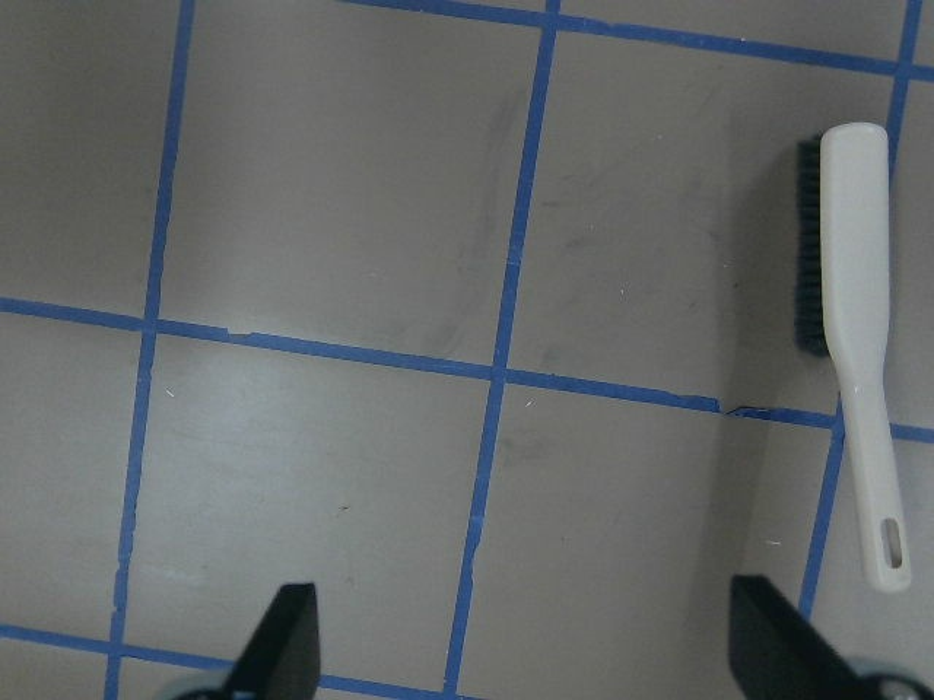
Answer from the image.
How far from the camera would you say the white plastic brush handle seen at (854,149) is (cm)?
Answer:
about 40.3 cm
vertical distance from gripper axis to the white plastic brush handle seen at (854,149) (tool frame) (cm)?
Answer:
up: 15.6 cm
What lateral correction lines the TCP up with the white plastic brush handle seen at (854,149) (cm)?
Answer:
right: 21.7 cm
